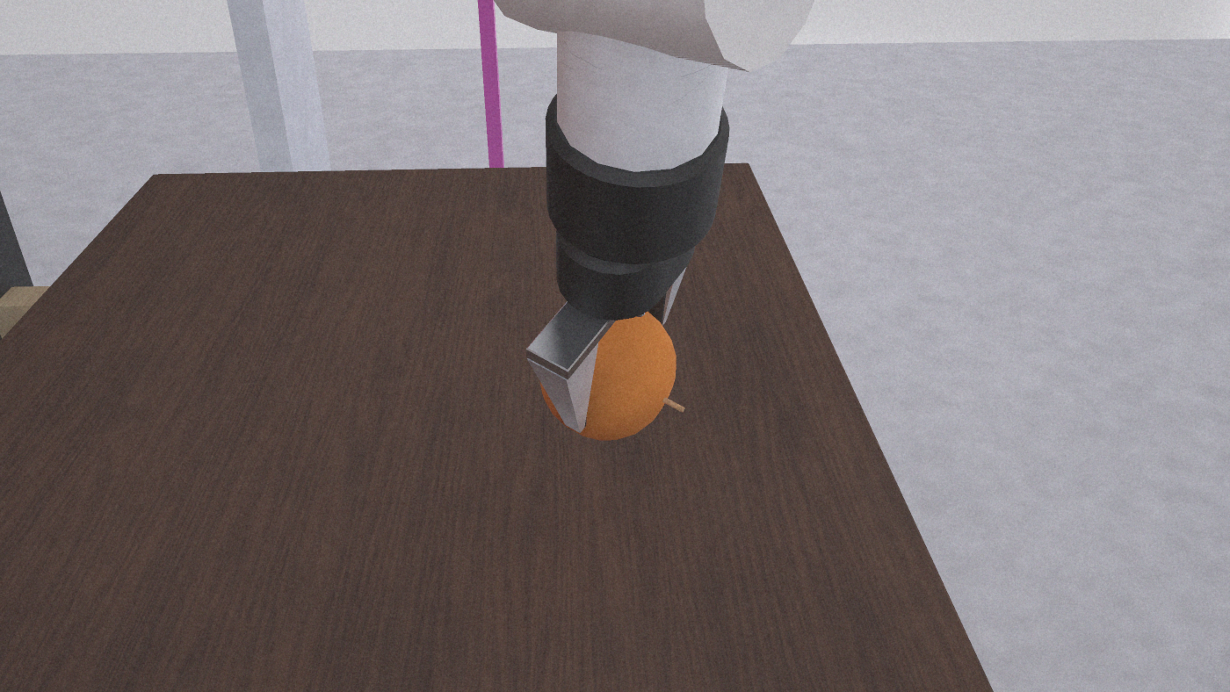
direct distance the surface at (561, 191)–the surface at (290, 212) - 57 cm
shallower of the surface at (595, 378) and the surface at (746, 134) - the surface at (595, 378)
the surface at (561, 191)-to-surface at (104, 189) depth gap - 246 cm
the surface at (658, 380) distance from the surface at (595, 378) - 3 cm
